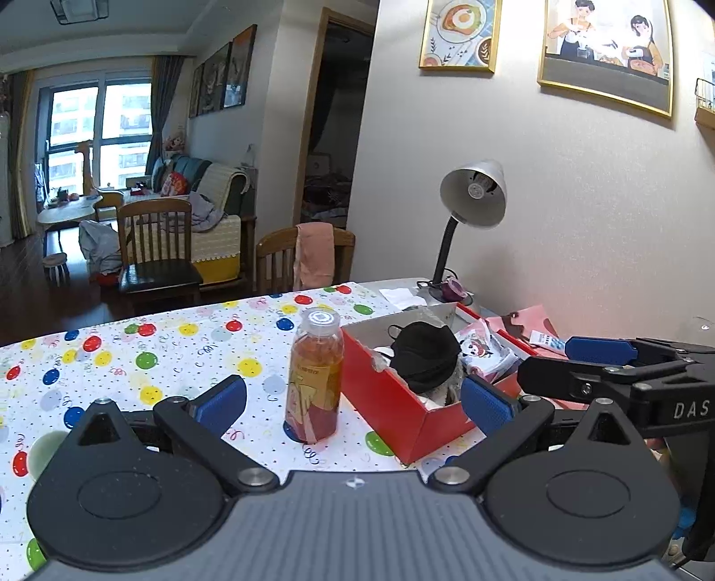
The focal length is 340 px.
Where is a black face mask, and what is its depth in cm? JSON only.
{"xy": [425, 350], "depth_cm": 47.2}
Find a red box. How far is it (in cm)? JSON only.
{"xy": [413, 432], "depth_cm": 37.4}
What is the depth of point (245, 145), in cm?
208.5
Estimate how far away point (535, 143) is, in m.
0.71
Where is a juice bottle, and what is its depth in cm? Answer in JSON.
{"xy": [316, 351], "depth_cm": 35.9}
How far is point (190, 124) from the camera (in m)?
3.36
